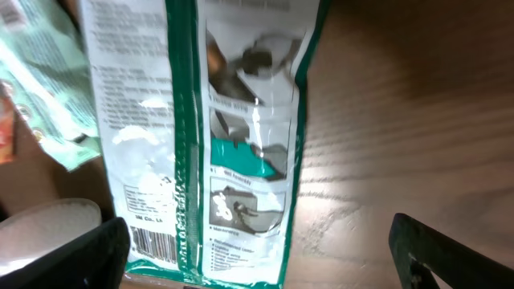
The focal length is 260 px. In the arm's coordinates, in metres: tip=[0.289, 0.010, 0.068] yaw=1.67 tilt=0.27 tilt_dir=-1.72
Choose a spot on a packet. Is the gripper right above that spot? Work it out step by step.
Packet: pixel (202, 139)
Where the gripper would land: (283, 166)
Error right in the picture: about -0.048 m
Error up in the picture: about 0.014 m
Picture right, in the arm's axes = (cos(yaw), sin(yaw)) = (cos(1.67), sin(1.67)) = (-0.099, 0.995)
Picture up, in the arm's axes = (-sin(yaw), cos(yaw)) = (-0.995, -0.099)
Move = error right * picture right + error up * picture up = -0.048 * (-0.099, 0.995) + 0.014 * (-0.995, -0.099) = (-0.009, -0.049) m
New position = tip + move = (0.289, 0.010) + (-0.009, -0.049) = (0.280, -0.039) m
Distance to move = sqrt((-0.009)^2 + (-0.049)^2) = 0.050 m
Lined up (within 0.02 m)? 0.050 >= 0.02, so no
